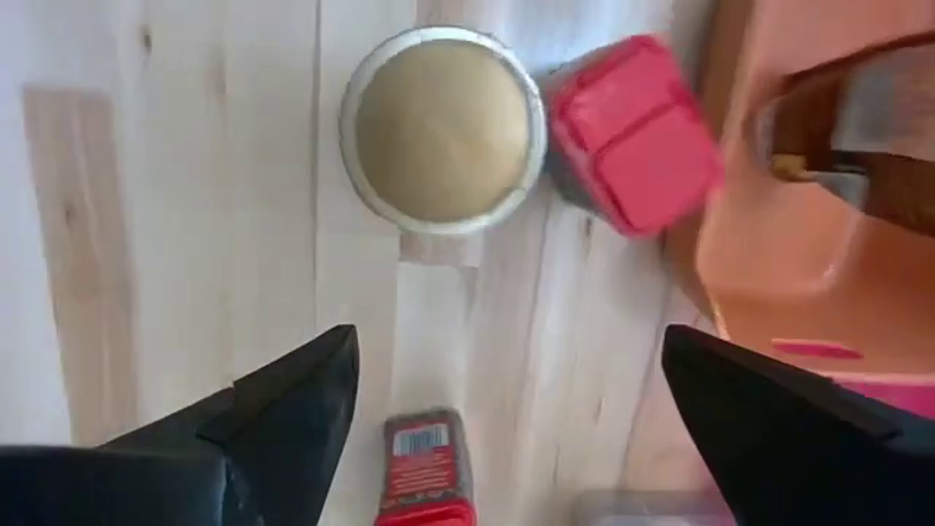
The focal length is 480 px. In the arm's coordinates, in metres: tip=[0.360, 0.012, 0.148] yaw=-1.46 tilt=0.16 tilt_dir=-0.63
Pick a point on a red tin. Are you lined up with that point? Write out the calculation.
Red tin: pixel (630, 135)
Spot straight below the gripper: (465, 233)
Offset right in the picture ≈ 0.050 m
Offset up in the picture ≈ 0.048 m
Picture right, in the arm's axes = (cos(yaw), sin(yaw)) = (cos(-1.46), sin(-1.46)) = (0.111, -0.994)
Picture up, in the arm's axes = (-sin(yaw), cos(yaw)) = (0.994, 0.111)
Move = offset right × picture right + offset up × picture up = 0.050 × (0.111, -0.994) + 0.048 × (0.994, 0.111) = (0.053, -0.044) m
New position = tip + move = (0.360, 0.012) + (0.053, -0.044) = (0.413, -0.032) m
Distance to move = √(0.053² + (-0.044)²) = 0.069 m
Lined up (within 0.02 m)? 0.069 ≥ 0.02, so no
